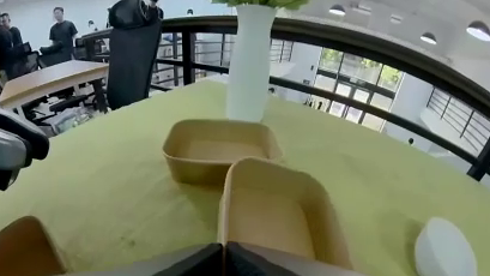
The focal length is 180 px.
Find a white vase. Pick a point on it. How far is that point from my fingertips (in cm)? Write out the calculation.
Where the fingertips would meet: pixel (215, 237), depth ≈ 10.7 cm
White vase: pixel (250, 65), depth ≈ 34.4 cm
Ahead = object depth - fingertip depth = 34.4 - 10.7 = 23.7 cm
Right of the fingertips ≈ 5.7 cm
Down from the fingertips ≈ -22.9 cm
Total distance = sqrt(ahead^2 + right^2 + down^2) = sqrt(23.7^2 + 5.7^2 + (-22.9)^2) = 33.4 cm
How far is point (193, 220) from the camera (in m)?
0.201
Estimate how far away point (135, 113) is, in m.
0.425
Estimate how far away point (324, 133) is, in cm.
39.5
